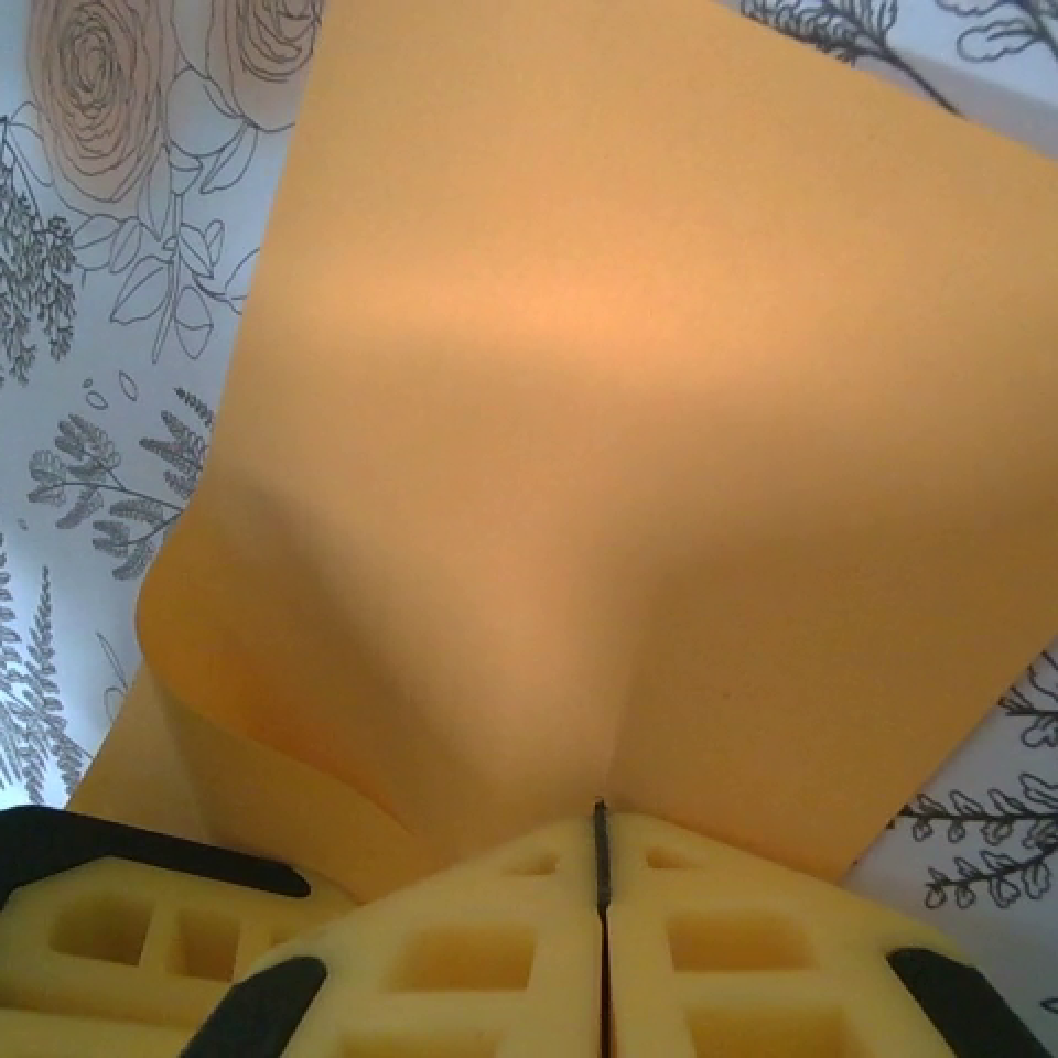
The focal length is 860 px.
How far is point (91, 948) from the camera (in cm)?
9.8
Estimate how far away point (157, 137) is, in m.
0.119
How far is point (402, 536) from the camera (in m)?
0.103
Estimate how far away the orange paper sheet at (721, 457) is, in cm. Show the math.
True span: about 7.2 cm
Opposite edges: (613, 799), (845, 68)
Span in pixels = sqrt((845 - 613)^2 + (799 - 68)^2) = 767 px
Depth = focal length * true span / span in pixels = 860 * 7.2 / 767 = 8.1 cm
